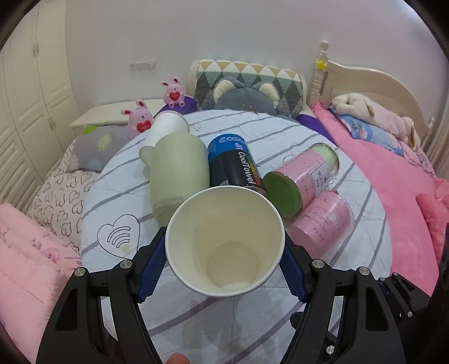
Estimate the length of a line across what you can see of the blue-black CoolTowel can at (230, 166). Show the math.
Real size ≈ 5.7 cm
Opposite edges: (209, 168), (255, 164)
Size in the image = √((255 − 209)² + (168 − 164)²) = 46 px
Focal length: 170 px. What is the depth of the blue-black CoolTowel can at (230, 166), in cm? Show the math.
Distance = focal length × real size ÷ size in the image = 170 × 5.7 ÷ 46 = 21.1 cm
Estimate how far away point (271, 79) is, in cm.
85.1
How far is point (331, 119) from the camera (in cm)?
86.6
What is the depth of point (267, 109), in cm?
81.7
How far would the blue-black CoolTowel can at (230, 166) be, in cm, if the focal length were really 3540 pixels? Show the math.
Distance = focal length × real size ÷ size in the image = 3540 × 5.7 ÷ 46 = 438.7 cm
